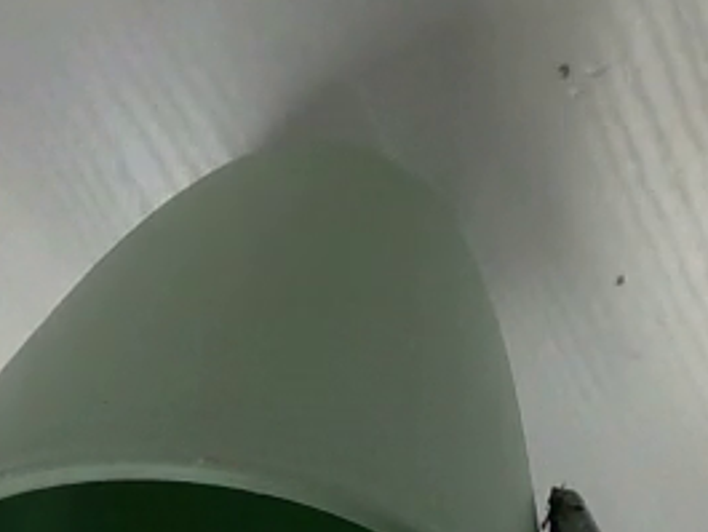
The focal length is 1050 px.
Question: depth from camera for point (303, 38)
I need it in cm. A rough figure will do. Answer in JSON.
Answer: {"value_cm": 20}

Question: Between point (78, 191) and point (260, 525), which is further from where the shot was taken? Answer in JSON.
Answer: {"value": "point (78, 191)"}

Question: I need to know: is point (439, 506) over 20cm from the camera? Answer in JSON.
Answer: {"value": false}

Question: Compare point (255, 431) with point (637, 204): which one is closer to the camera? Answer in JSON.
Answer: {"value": "point (255, 431)"}

